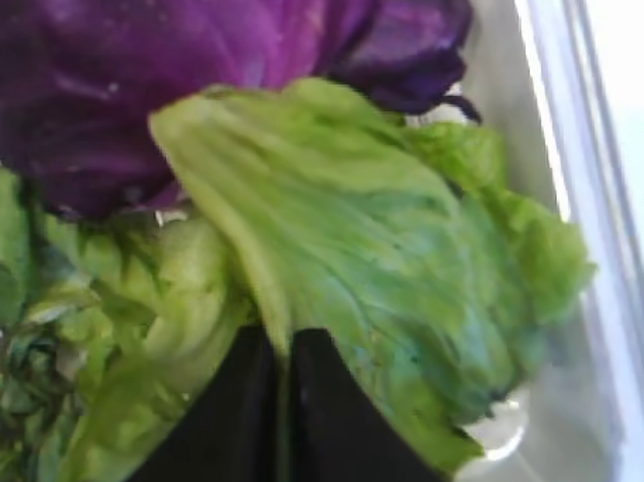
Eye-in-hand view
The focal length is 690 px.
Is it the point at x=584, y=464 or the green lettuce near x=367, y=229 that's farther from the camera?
The point at x=584, y=464.
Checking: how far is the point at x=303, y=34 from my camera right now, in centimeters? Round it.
Roughly 12 centimeters.
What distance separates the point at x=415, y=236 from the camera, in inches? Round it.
Roughly 5 inches.
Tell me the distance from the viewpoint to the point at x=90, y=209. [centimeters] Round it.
Roughly 12 centimeters.
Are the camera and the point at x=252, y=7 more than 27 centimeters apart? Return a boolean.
False
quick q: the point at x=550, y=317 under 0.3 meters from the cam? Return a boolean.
True
